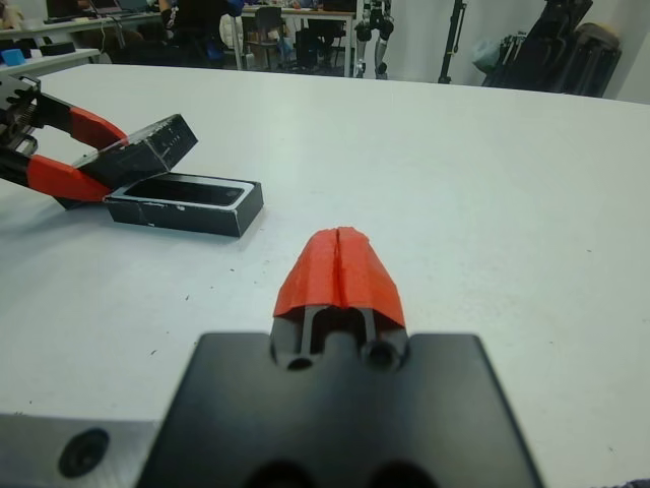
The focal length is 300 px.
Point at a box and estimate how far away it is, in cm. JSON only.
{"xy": [184, 216], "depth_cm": 21.8}
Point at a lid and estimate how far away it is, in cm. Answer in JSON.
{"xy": [143, 149], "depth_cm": 22.1}
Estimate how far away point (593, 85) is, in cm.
186.0
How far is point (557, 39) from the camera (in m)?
1.465
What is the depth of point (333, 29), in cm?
309.4
